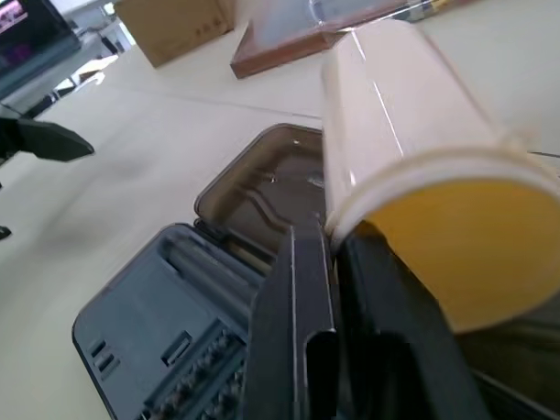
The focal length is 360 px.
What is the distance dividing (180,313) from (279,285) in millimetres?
111

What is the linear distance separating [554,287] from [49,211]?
396 mm

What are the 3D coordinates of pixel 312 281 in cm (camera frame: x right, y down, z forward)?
(0.6, 1.3, 6.6)

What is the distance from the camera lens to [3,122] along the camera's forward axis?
263 millimetres

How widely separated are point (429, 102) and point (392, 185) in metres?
0.04

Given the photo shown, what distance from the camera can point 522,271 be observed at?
9.0 cm

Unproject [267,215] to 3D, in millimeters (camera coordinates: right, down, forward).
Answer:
(-7, 3, 199)

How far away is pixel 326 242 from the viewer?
0.252 feet

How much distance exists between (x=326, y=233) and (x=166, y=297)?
0.12 m

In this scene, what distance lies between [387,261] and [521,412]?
6.8 cm

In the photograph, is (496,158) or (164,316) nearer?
(496,158)

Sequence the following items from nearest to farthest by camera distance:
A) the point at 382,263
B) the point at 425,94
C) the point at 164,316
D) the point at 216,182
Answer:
the point at 382,263, the point at 425,94, the point at 164,316, the point at 216,182

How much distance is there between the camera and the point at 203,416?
128 millimetres

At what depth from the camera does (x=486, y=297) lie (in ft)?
0.32

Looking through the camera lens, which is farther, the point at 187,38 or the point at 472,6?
the point at 187,38

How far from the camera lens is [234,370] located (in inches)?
5.31

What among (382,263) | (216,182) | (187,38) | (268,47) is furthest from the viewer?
(187,38)

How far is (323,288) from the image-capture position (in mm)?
64

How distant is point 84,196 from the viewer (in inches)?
13.52

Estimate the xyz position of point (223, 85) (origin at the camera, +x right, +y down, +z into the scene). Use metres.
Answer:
(-0.061, -0.133, 0.385)

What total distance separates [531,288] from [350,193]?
0.06 metres

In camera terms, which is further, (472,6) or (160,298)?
(472,6)

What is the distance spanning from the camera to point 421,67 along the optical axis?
0.378 feet
